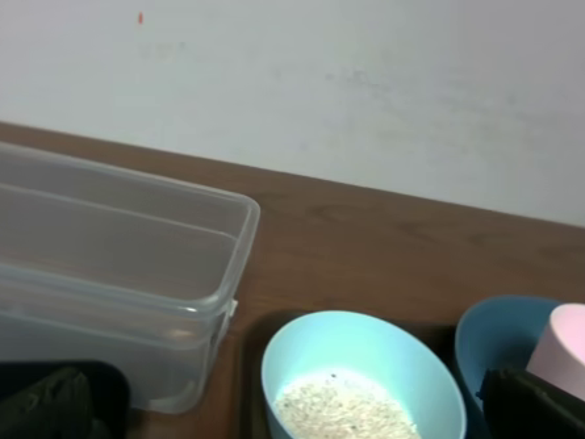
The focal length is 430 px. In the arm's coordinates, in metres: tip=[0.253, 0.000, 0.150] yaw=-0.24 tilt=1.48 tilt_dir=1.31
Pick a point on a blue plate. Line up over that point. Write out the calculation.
Blue plate: pixel (501, 323)
Going straight down, the gripper lands: below the picture
Offset right in the picture ≈ 0.209 m
Offset up in the picture ≈ 0.201 m
Picture right, in the arm's axes = (cos(yaw), sin(yaw)) = (cos(-0.24), sin(-0.24)) = (0.971, -0.238)
Picture up, in the arm's axes = (-sin(yaw), cos(yaw)) = (0.238, 0.971)
Move = offset right × picture right + offset up × picture up = 0.209 × (0.971, -0.238) + 0.201 × (0.238, 0.971) = (0.251, 0.145) m
Goal = tip + move = (0.253, 0.000) + (0.251, 0.145) = (0.504, 0.145) m
Distance to move = √(0.251² + 0.145²) = 0.290 m
Lined up to begin with (within 0.02 m)? 0.290 ≥ 0.02, so no
